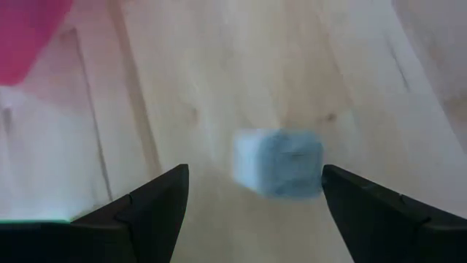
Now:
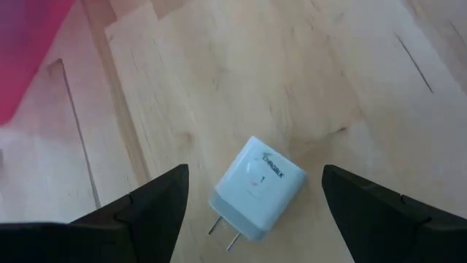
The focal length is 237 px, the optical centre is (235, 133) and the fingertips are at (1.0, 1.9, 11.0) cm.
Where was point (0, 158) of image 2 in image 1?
[8, 116]
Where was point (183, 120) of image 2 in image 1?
[190, 97]
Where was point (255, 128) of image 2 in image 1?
[254, 109]
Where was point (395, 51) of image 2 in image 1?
[385, 53]
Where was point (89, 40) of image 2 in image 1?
[104, 13]
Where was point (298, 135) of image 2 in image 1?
[291, 118]
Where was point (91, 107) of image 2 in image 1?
[103, 77]
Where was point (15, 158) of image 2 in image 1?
[23, 119]
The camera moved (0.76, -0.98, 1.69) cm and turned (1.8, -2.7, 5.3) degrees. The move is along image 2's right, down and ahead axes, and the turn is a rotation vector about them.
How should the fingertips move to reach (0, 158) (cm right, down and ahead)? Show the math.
In image 1: (8, 116)
Lens distortion: small
Corrected for the turn = (8, 116) rotated by (-1.8, 2.7, -5.3) degrees = (28, 144)
Parallax in x = 28 - 0 = 28 px
Pixels from centre = 28 - 235 = -207 px
Depth = (focal length * move right - pixels from centre * move ahead) / parallax = (237 * 0.76 - (-207) * 1.69) / 28 = (180.12 - (-349.83)) / 28 = 529.95 / 28 = 18.9 cm
Right of the camera ≈ -19.0 cm
Down from the camera ≈ 1.9 cm
Offset = (right, down, depth) - fingertips = (-19.0, 1.9, 18.9) - (1.0, 1.9, 11.0) = (-20.0, 0.0, 7.9) cm
Would the fingertips close on that exact spot? no
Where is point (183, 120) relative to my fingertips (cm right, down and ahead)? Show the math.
In image 1: (190, 97)
Lens distortion: small
Corrected for the turn = (190, 97) rotated by (-1.8, 2.7, -5.3) degrees = (199, 109)
Parallax in x = 199 - 183 = 16 px
Pixels from centre = 199 - 235 = -36 px
Depth = (focal length * move right - pixels from centre * move ahead) / parallax = (237 * 0.76 - (-36) * 1.69) / 16 = (180.12 - (-60.84)) / 16 = 240.96 / 16 = 15.1 cm
Right of the camera = (x - centre x) * depth / focal length = (183 - 235) * 15.1 / 237 = -3.3 cm
Down from the camera = (y - centre y) * depth / focal length = (120 - 133) * 15.1 / 237 = -0.8 cm
Offset = (right, down, depth) - fingertips = (-3.3, -0.8, 15.1) - (1.0, 1.9, 11.0) = (-4.3, -2.7, 4.1) cm
Would the fingertips close on that exact spot? no
